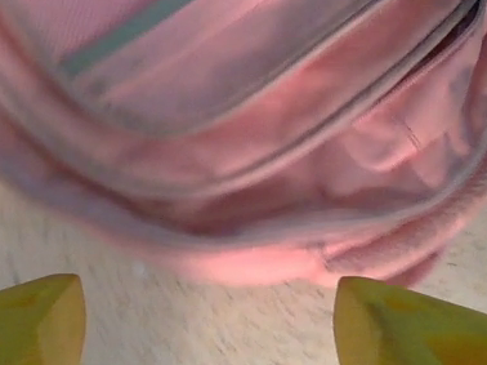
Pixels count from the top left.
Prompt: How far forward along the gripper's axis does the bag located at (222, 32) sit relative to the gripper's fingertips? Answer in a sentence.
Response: The axial distance from the jaws to the bag located at (222, 32) is 5.4 in.

